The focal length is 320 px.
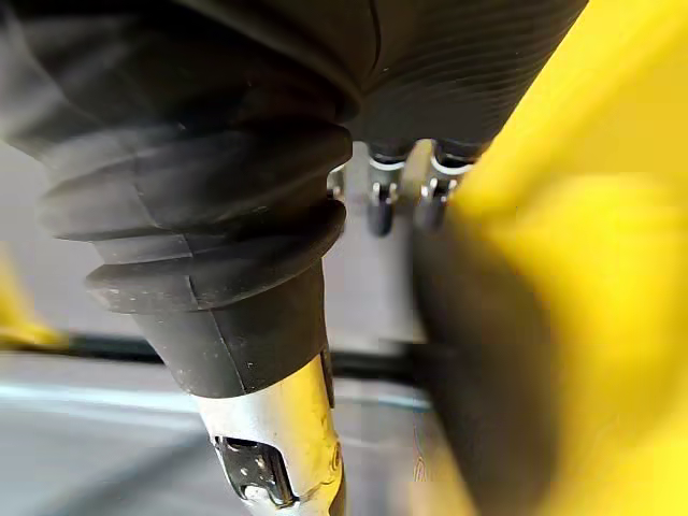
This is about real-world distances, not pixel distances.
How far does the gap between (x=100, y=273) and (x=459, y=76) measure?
93 mm

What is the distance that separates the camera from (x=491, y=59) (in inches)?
2.98

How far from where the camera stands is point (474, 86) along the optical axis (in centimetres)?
8.4

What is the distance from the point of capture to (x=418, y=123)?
3.79 inches

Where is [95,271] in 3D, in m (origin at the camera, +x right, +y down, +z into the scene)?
(-0.051, 0.000, 0.068)

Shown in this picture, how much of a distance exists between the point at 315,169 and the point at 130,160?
3.1cm

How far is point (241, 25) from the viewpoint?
50 millimetres

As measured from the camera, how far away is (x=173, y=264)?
62 millimetres

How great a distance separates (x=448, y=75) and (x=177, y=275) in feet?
0.248

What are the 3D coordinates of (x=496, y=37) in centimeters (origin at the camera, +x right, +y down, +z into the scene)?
(3.4, -5.0, 6.9)

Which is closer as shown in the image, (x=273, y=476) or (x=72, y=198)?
(x=72, y=198)

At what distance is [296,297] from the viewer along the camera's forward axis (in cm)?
7.6

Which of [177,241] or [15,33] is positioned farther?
[177,241]

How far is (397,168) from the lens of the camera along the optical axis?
0.152 m

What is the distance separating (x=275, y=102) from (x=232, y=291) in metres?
0.035

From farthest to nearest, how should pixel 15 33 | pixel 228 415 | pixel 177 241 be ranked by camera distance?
pixel 228 415 > pixel 177 241 > pixel 15 33

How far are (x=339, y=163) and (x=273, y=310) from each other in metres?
0.036

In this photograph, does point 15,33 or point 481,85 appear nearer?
point 15,33

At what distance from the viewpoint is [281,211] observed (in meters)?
0.062

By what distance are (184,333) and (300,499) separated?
6.1 cm

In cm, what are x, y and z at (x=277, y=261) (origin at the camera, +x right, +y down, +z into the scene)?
(-1.2, -0.2, 6.6)

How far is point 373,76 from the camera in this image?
7.0 cm

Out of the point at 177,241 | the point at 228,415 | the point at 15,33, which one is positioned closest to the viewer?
the point at 15,33
